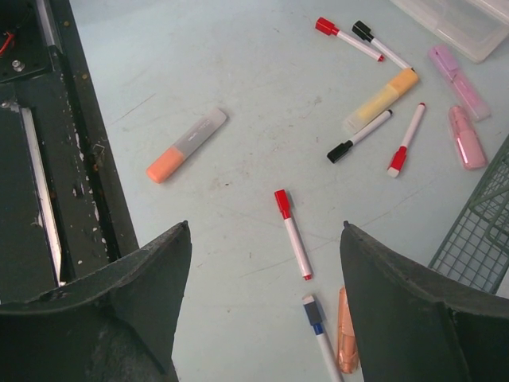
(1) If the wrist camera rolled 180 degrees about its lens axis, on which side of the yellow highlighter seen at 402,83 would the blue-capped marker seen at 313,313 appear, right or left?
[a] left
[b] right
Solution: [b]
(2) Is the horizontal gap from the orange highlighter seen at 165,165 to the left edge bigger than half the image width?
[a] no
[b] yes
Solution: [a]
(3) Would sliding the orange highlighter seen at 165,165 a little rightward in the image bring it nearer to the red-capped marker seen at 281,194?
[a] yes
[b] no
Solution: [a]
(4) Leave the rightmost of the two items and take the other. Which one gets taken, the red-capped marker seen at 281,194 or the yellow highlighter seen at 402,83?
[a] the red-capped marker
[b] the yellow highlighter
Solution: [a]
